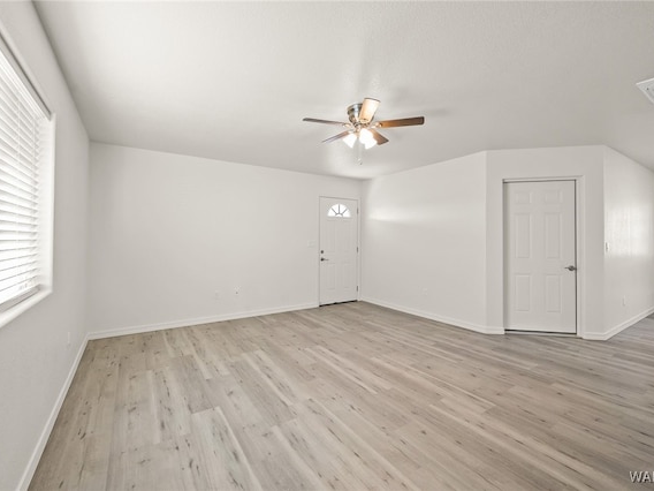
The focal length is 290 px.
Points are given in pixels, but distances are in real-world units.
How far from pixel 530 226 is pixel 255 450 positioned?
4.35 m

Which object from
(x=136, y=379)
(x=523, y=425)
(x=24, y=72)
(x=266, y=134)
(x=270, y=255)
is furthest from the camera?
(x=270, y=255)

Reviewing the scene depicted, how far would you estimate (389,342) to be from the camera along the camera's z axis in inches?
146

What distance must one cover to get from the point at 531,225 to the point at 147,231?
549 cm

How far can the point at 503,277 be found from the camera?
4159 mm

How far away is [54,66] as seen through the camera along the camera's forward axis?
80.8 inches

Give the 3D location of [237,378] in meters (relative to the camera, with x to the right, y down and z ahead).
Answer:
(-0.85, 1.26, 2.73)

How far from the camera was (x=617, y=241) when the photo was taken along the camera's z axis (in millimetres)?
4162

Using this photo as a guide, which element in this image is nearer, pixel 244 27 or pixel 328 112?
pixel 244 27

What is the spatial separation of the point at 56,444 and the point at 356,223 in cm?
535

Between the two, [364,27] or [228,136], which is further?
[228,136]

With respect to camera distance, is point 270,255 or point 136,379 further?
point 270,255

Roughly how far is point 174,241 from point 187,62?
285 cm

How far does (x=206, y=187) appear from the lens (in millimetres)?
4550

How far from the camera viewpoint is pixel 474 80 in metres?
2.29

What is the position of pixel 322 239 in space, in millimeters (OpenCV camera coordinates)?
(-82, -129, 5797)

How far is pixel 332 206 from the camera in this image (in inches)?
234

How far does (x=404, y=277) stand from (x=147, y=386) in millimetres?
4186

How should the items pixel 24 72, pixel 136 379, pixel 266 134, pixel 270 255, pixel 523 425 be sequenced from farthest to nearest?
pixel 270 255, pixel 266 134, pixel 136 379, pixel 523 425, pixel 24 72

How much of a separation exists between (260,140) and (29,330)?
289cm

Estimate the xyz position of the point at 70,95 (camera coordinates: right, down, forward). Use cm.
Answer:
(-229, -134, 256)

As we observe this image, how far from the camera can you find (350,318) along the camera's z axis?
4.86 metres

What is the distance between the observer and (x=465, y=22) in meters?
1.70
